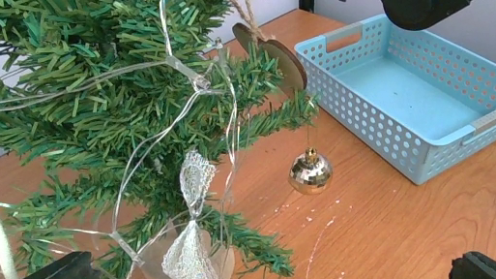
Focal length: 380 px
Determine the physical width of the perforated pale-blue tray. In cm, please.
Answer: 29.4 centimeters
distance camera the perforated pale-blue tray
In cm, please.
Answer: 61.6 centimeters
